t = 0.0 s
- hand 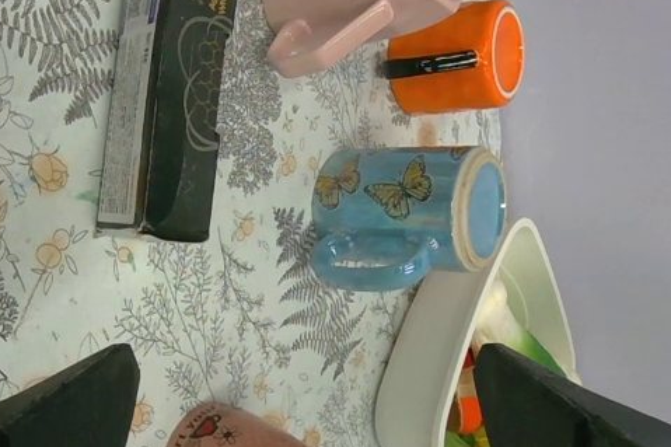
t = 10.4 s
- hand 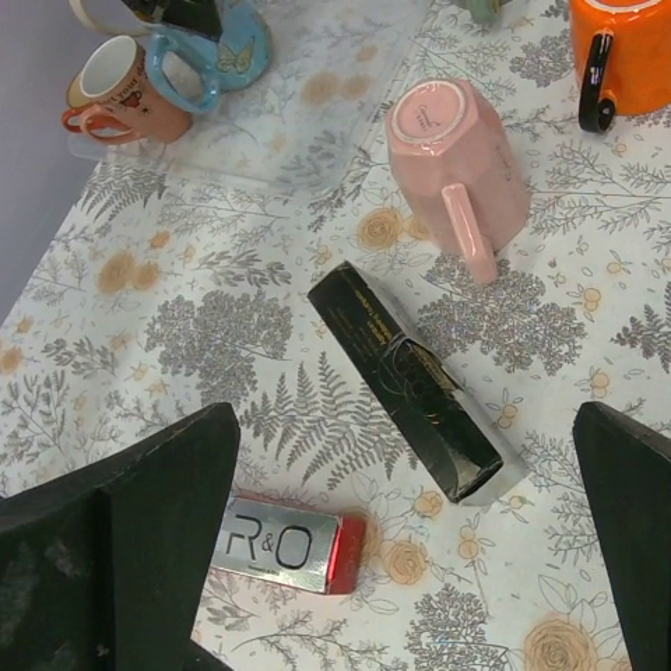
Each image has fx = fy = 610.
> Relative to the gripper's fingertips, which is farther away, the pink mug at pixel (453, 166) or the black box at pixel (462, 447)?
The pink mug
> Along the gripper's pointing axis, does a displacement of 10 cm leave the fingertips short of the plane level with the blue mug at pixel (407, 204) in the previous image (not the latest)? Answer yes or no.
Yes
